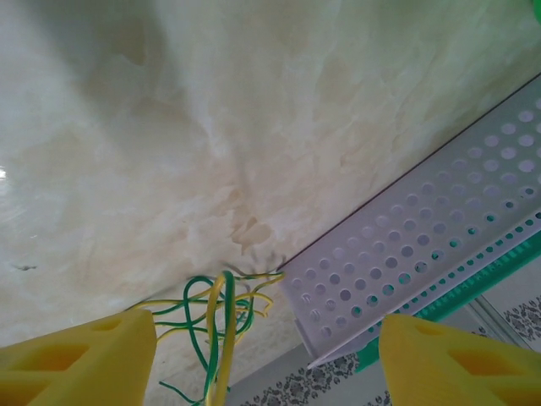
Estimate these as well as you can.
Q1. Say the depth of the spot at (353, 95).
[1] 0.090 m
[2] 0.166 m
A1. [2] 0.166 m

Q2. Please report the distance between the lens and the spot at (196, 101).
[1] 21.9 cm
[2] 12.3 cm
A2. [2] 12.3 cm

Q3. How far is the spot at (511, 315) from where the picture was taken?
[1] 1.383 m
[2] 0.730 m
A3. [2] 0.730 m

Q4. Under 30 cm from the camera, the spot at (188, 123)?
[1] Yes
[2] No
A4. [1] Yes

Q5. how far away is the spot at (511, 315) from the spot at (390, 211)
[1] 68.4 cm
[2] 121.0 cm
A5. [1] 68.4 cm

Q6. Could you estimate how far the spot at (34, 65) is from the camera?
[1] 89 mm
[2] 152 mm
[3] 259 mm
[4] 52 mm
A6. [1] 89 mm

